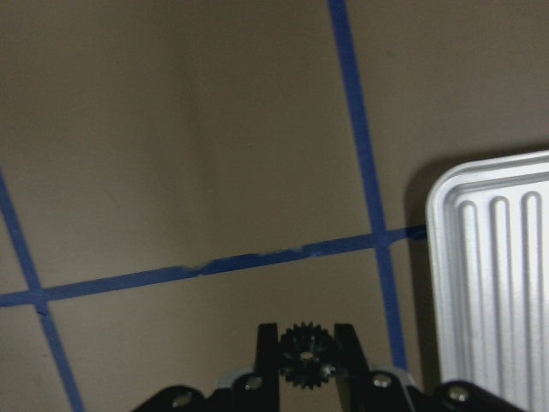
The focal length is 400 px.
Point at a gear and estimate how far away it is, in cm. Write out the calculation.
Pixel: (307, 347)
Endpoints: (280, 355), (336, 355)
Span in pixels = 336 - 280 = 56 px
Real span: about 1.8 cm
Depth = focal length * real span / span in pixels = 400 * 1.8 / 56 = 12.9 cm
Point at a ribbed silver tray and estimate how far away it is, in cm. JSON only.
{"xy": [489, 205], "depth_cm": 25.3}
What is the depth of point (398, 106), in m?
0.244
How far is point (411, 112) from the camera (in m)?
0.244
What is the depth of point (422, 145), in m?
0.248
